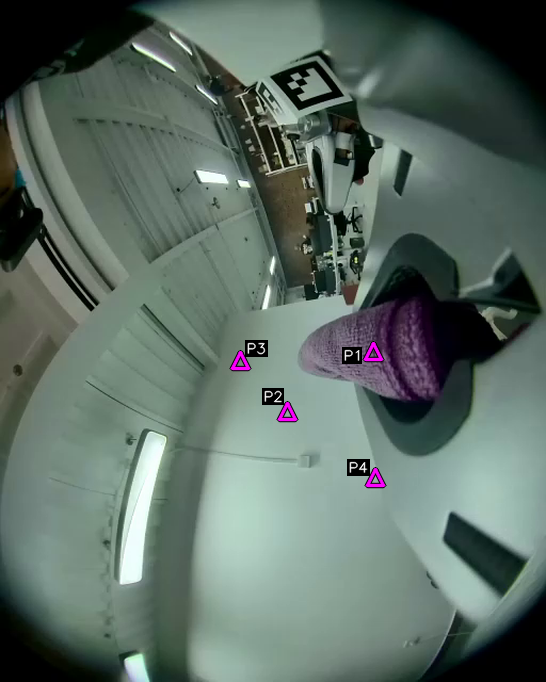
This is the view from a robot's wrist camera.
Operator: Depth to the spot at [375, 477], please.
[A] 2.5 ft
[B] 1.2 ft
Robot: A
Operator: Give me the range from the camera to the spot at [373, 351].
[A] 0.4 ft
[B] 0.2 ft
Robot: B
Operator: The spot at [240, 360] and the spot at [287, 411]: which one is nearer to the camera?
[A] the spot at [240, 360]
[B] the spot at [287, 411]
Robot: B
